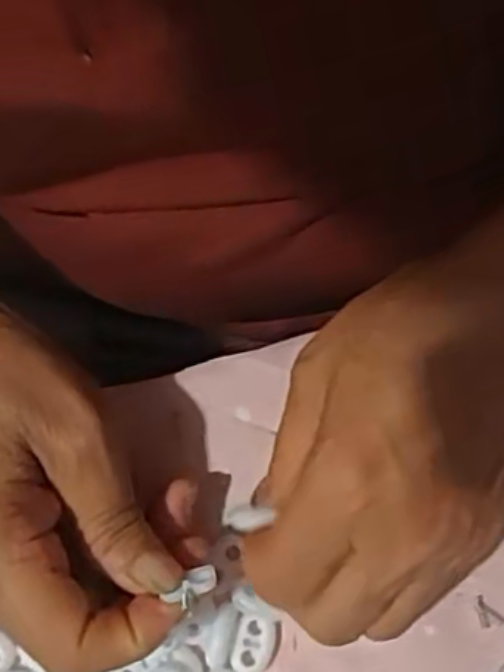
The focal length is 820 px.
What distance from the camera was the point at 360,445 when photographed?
0.230m

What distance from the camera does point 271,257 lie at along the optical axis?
0.342 meters

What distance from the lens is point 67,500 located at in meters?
0.266

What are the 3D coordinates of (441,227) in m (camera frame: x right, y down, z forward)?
(0.074, -0.042, 0.315)

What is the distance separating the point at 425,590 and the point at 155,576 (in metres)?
0.085

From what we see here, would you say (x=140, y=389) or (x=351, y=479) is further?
(x=140, y=389)

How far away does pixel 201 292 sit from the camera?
0.365 m

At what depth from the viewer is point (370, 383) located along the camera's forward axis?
0.238 metres

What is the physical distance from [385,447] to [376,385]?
0.063 feet

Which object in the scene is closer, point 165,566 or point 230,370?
point 165,566

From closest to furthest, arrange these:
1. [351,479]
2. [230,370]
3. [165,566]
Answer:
[351,479] < [165,566] < [230,370]

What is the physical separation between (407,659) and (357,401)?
118 mm

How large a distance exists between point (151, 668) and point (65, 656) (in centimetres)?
5.8

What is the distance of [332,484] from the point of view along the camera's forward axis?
23.0 cm

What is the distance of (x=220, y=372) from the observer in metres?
0.328

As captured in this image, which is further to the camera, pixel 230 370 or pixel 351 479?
pixel 230 370

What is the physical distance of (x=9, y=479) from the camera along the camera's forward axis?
0.831 ft

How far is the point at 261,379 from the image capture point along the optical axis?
1.064 feet

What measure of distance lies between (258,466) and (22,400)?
0.094 m

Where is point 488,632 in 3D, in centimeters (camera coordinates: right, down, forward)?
(8.7, 10.9, 29.4)

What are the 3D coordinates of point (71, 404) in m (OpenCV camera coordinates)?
(-0.057, 0.022, 0.268)

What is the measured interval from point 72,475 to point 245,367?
3.44 inches

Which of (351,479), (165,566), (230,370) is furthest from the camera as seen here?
(230,370)
